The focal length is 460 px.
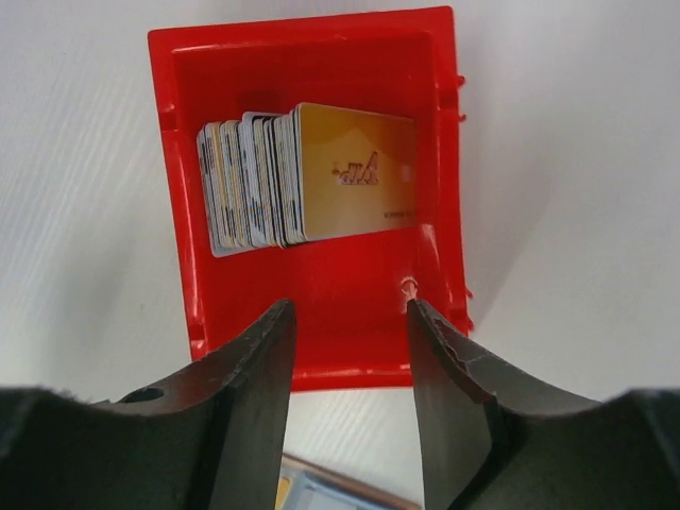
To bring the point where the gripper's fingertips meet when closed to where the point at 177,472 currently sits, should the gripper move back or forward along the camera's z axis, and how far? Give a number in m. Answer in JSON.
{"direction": "back", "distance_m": 0.094}

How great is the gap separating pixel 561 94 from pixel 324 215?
6.01 inches

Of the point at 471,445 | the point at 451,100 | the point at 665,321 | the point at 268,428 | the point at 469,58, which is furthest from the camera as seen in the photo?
the point at 665,321

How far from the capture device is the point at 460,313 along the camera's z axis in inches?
8.45

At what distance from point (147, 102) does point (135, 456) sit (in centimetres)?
25.8

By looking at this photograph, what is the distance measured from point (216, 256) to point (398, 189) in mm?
98

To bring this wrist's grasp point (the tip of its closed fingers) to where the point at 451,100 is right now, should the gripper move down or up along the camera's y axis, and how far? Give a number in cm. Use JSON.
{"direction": "up", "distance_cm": 8.2}

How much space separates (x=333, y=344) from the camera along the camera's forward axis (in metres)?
0.263

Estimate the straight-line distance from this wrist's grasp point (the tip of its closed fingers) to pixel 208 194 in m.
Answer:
0.095

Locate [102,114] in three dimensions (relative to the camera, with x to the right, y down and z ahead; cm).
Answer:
(-13.6, -8.1, 26.7)

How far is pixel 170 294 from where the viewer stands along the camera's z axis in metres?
0.284

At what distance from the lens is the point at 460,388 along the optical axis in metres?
0.076

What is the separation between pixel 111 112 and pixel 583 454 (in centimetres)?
29.1

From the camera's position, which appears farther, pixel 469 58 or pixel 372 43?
pixel 469 58

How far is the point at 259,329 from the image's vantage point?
4.45 inches

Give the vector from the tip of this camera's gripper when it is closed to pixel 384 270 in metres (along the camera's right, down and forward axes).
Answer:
(0.023, -0.008, 0.121)

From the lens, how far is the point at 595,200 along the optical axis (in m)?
0.259

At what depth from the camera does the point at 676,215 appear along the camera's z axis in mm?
258

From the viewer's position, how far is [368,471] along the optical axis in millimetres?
298

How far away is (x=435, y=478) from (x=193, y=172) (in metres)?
0.162

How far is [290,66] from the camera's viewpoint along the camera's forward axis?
0.689 ft

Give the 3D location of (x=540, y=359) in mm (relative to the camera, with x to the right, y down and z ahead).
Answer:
(124, 65, 278)

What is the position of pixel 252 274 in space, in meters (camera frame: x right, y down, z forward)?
(-0.046, 0.010, 0.242)

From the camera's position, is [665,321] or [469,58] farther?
[665,321]

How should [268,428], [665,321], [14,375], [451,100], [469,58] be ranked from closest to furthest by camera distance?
[268,428] → [451,100] → [469,58] → [665,321] → [14,375]

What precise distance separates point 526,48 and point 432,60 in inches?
3.70
